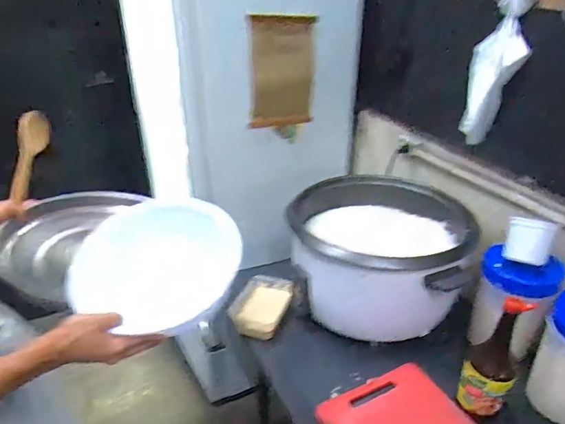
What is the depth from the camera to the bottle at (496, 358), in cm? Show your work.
Edges: (511, 295), (476, 416)
True size parallel to the image plane ≈ 23.9 cm
Size in the image = √((511 − 476)² + (416 − 295)²) = 126 px
Focal length ≈ 450 px
Depth = focal length × true size / size in the image = 450 × 23.9 / 126 = 85.4 cm
